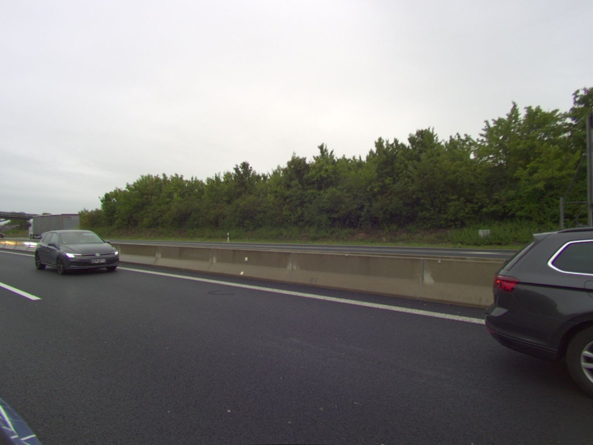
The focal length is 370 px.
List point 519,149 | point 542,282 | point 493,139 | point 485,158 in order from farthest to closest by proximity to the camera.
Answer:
point 485,158
point 493,139
point 519,149
point 542,282

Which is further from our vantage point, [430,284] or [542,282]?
[430,284]

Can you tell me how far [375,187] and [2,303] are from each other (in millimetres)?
34027

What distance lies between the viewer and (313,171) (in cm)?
4395

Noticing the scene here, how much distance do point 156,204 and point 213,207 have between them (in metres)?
16.4

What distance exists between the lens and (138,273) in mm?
12622

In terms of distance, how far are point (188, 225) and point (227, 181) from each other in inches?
340

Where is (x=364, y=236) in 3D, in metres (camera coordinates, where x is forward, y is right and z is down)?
(36.34, 6.63, 1.35)

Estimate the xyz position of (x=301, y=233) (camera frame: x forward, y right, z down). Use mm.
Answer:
(40920, 570, 1170)

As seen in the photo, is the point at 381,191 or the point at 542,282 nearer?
the point at 542,282

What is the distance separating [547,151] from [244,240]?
101ft

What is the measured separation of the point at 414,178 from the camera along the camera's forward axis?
111 ft

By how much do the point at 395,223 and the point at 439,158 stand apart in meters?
8.16

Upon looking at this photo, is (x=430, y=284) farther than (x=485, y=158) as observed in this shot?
No

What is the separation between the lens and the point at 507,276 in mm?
3533

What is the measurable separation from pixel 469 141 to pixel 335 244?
14623mm

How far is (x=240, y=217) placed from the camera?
47941 mm

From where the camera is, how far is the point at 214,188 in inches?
2214

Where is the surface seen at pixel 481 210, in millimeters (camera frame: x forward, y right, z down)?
(33118, 16452, -1029)

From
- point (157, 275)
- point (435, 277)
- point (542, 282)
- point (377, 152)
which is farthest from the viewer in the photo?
point (377, 152)

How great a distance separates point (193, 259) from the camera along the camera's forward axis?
12.8 metres

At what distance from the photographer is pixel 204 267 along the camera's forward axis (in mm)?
12062

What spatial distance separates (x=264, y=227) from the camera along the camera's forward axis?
4495cm
